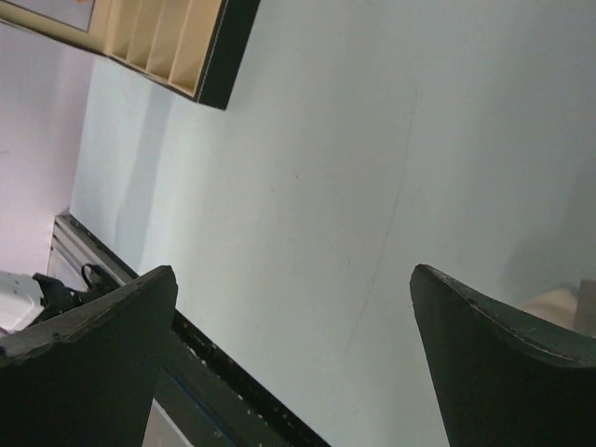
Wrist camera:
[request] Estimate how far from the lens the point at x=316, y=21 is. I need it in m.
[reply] 0.418
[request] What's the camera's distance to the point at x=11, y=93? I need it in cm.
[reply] 71.3
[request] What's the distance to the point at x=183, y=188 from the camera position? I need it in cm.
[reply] 56.6
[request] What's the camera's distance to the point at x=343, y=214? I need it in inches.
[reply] 15.6
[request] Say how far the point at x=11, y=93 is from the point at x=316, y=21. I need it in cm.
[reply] 61.2
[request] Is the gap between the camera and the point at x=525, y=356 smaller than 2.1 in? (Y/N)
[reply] N.
